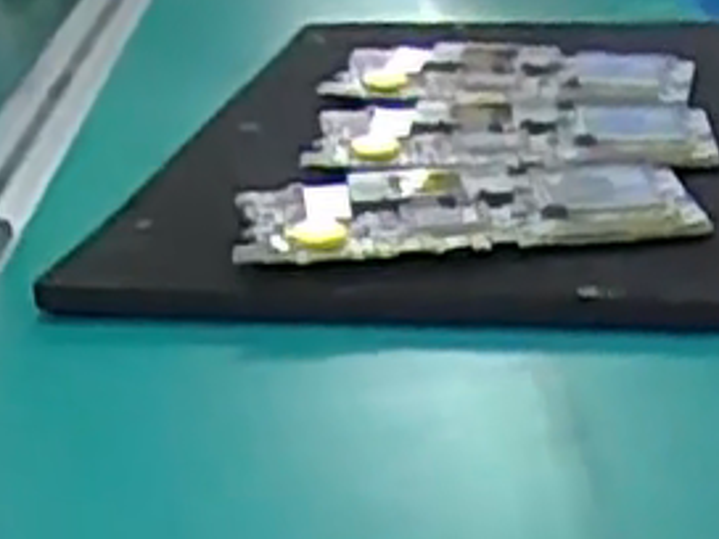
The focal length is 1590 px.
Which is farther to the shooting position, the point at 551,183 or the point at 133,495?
the point at 551,183

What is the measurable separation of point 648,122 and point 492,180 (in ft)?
0.291

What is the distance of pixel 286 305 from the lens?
51.9cm

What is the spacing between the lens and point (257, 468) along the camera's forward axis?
19.54 inches

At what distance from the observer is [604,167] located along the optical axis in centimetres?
57.8

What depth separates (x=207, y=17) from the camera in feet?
3.555

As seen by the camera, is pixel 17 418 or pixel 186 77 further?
pixel 186 77

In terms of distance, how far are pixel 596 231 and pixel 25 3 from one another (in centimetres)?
96.1

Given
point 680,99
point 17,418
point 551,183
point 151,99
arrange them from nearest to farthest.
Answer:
1. point 17,418
2. point 551,183
3. point 680,99
4. point 151,99

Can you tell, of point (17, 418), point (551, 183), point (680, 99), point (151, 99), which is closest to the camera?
point (17, 418)

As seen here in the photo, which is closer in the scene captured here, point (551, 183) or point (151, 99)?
point (551, 183)

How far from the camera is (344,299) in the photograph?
0.514 metres

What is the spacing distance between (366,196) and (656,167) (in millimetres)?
108

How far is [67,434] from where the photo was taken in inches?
19.45

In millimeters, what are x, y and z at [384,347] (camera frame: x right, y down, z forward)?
(8, 24, 503)

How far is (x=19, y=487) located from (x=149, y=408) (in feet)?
0.145

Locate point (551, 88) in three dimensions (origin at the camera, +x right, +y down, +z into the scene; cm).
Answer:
(8.2, -7.7, 67.7)

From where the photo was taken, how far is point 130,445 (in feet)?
1.635

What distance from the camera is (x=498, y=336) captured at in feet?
1.625

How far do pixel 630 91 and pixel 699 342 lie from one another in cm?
20.5

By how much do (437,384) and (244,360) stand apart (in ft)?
0.206

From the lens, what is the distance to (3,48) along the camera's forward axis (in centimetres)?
143.5

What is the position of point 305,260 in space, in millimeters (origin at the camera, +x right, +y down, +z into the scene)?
(-17, -3, 522)
